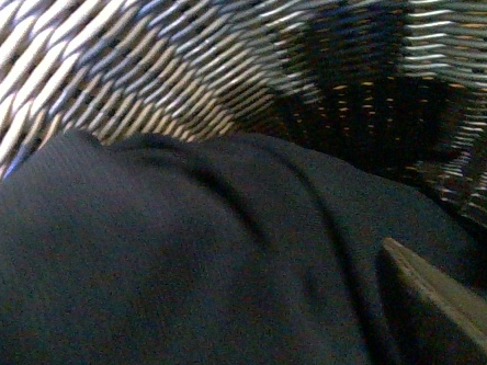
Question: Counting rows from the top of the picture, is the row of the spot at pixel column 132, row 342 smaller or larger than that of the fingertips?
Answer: larger

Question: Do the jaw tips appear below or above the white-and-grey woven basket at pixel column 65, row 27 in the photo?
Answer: below

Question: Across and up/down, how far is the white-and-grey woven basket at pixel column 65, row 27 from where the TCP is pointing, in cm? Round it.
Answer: left by 6 cm; up by 2 cm

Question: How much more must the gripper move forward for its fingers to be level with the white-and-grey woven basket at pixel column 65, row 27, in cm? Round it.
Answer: 11 cm

